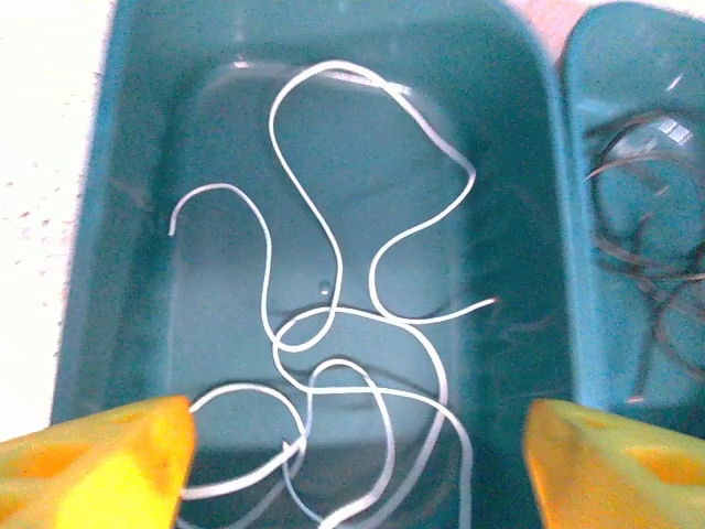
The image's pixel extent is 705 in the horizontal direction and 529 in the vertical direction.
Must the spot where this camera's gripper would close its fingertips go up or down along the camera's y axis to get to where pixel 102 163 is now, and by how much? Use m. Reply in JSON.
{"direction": "up", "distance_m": 0.063}

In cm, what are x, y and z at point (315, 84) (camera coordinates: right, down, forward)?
(-1.8, -8.9, 21.1)

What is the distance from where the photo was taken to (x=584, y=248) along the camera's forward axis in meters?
0.16

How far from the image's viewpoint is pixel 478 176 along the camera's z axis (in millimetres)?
212

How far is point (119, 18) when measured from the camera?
131 millimetres

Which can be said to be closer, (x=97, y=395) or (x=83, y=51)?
(x=97, y=395)

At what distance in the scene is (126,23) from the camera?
0.13 m

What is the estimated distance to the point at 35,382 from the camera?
16.3 cm

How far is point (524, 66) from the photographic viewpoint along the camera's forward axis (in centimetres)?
18.0

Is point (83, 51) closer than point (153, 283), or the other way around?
point (153, 283)

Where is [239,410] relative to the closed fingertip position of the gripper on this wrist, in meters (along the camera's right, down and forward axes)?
(-0.048, 0.026, 0.083)

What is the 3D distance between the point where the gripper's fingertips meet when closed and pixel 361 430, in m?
0.10

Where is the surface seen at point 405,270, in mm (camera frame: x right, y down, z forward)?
(26, 3, 206)

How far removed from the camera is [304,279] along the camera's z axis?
19.3cm

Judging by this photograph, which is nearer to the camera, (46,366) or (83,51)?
(46,366)

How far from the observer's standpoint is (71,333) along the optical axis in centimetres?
11.3

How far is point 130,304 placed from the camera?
0.481 feet

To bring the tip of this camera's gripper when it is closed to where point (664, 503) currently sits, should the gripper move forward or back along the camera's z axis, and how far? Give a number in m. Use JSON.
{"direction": "back", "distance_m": 0.037}

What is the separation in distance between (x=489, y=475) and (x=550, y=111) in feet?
0.50

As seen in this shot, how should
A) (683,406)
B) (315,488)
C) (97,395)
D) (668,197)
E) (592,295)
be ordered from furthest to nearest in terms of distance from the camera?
1. (668,197)
2. (683,406)
3. (315,488)
4. (592,295)
5. (97,395)

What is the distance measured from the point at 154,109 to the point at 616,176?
24.9cm

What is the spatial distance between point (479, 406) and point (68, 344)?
0.16 meters

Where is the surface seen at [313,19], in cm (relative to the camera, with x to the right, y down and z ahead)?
(-1.7, -10.6, 18.5)

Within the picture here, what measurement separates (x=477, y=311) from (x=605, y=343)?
8.3 centimetres

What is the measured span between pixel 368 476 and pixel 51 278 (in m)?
0.15

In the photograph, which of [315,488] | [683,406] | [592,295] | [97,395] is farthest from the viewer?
[683,406]

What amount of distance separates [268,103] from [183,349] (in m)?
0.12
